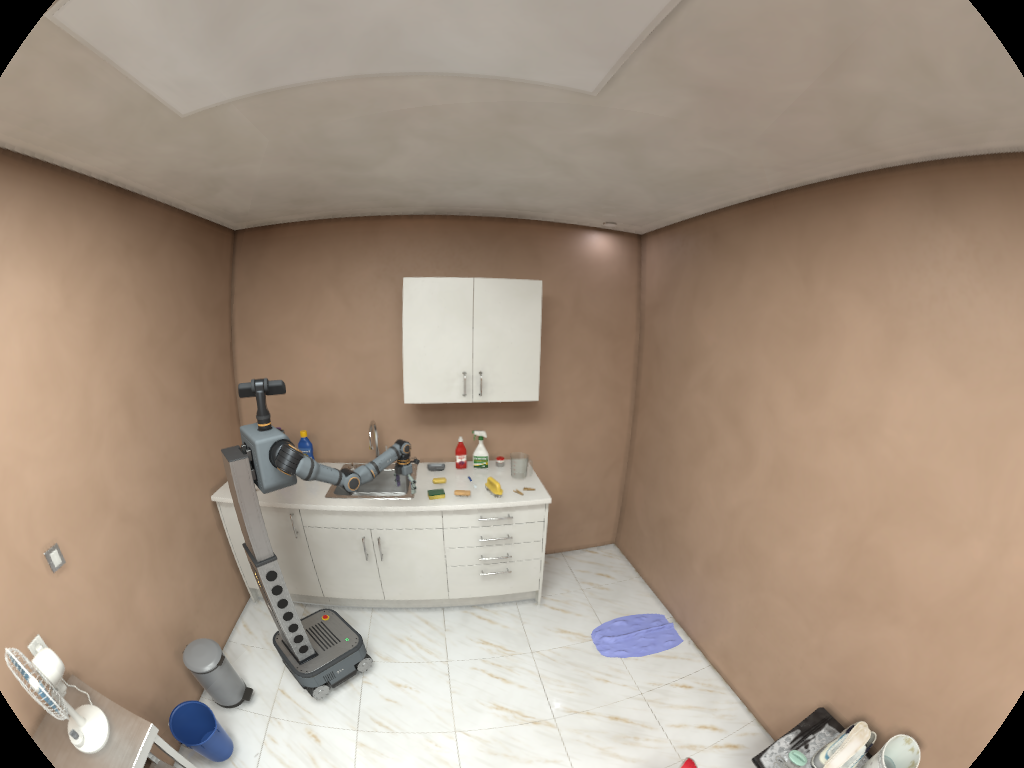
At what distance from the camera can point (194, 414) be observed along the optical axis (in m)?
1.546

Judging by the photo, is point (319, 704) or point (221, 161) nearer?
point (221, 161)

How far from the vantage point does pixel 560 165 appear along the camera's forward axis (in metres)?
1.351

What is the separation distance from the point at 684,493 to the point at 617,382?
96.8 cm

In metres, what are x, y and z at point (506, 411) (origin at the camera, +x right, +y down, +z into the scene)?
(-0.038, 0.190, 2.487)

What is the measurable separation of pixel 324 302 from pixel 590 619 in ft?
9.043

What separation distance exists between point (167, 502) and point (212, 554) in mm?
545

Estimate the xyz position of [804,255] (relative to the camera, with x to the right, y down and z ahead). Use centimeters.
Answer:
(125.1, -54.9, 111.2)

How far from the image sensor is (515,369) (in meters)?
2.102

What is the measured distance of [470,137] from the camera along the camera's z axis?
110.5 cm

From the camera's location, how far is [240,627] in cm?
151.5

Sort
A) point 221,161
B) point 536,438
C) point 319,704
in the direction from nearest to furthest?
1. point 221,161
2. point 319,704
3. point 536,438

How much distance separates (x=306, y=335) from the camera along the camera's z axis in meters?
2.119

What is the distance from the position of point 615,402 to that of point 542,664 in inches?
74.66

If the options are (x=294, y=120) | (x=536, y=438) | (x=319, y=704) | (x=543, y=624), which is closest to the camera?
(x=294, y=120)

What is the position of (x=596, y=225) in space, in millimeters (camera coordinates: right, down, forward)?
(595, -1116, 2321)

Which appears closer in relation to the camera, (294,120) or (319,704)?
(294,120)

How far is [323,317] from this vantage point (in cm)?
212.3

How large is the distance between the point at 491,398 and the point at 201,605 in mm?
2247

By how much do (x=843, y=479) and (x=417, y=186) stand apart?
234.7 cm

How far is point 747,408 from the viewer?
5.021 feet

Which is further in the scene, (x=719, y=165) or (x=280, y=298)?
(x=280, y=298)

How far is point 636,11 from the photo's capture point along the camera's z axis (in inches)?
15.88
